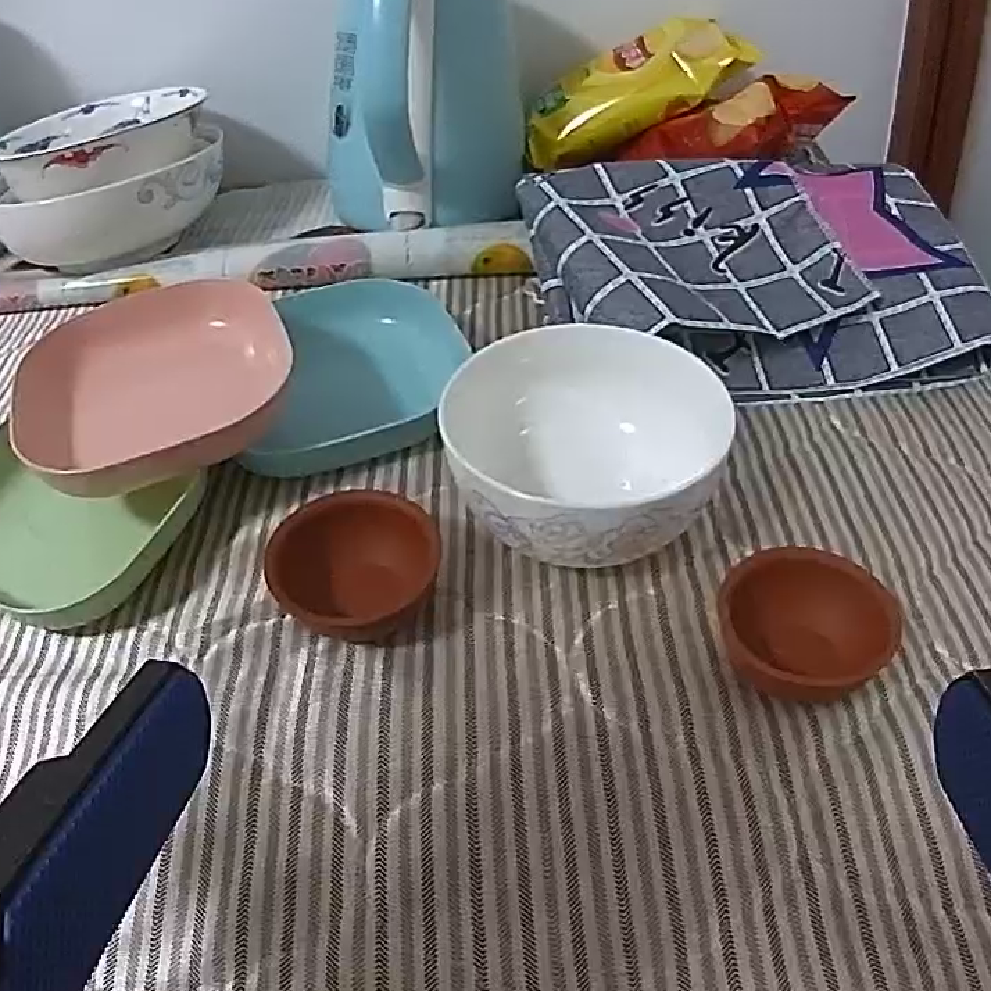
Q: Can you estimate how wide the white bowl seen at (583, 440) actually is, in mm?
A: Close to 123 millimetres.
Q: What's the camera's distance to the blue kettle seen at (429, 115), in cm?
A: Approximately 52.0 centimetres.
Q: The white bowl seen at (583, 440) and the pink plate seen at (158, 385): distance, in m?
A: roughly 0.218 metres
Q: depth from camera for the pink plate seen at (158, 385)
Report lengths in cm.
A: Somewhere near 40.0 centimetres.
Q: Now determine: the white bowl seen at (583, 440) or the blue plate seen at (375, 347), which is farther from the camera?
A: That would be the blue plate.
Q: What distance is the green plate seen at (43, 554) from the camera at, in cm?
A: Maybe 35.2 centimetres.
